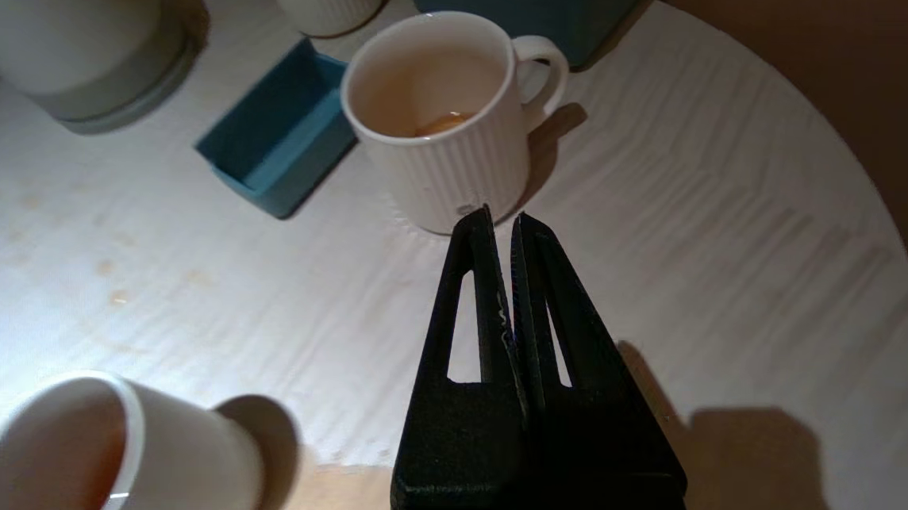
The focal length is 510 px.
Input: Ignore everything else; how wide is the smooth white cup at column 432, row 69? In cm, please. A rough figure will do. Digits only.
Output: 11
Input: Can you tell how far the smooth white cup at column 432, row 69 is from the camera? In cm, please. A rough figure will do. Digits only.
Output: 31
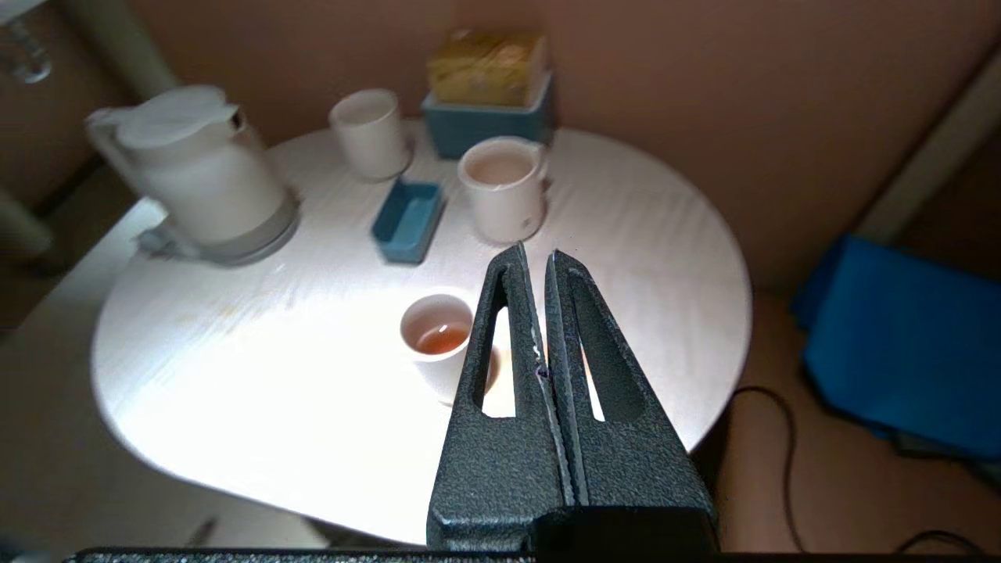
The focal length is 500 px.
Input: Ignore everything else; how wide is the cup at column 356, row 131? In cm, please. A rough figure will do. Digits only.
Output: 9
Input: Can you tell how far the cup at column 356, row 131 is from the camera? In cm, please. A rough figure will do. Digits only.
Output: 67
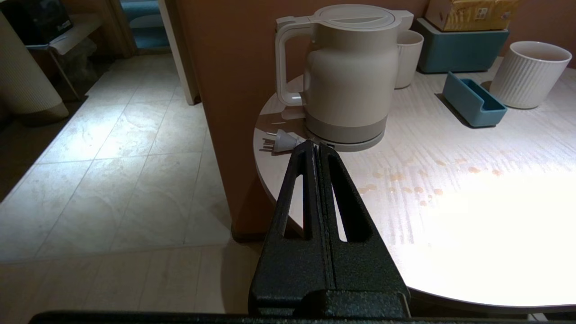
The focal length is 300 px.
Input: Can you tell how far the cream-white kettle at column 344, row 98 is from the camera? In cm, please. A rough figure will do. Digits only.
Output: 42
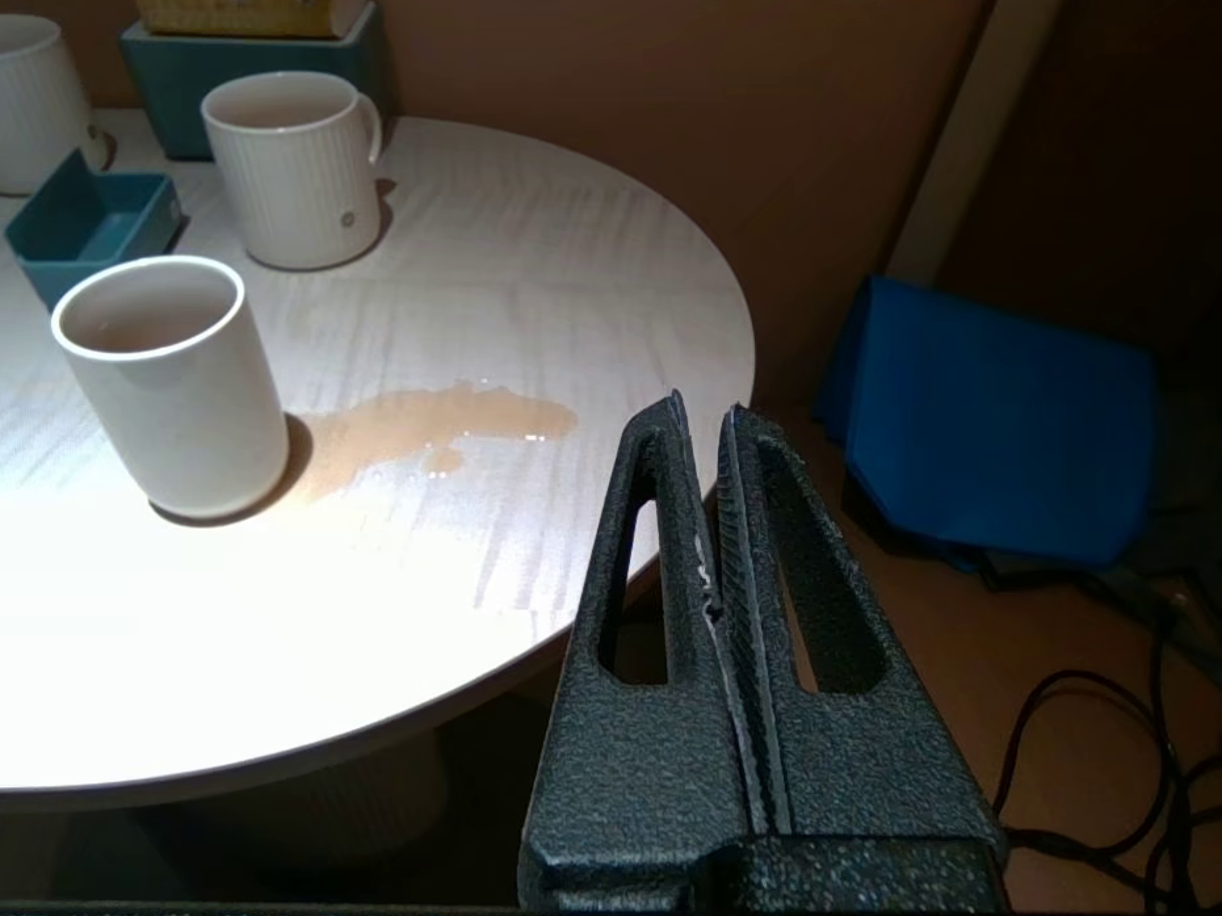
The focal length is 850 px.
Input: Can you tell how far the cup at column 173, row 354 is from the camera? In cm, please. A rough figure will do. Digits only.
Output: 33
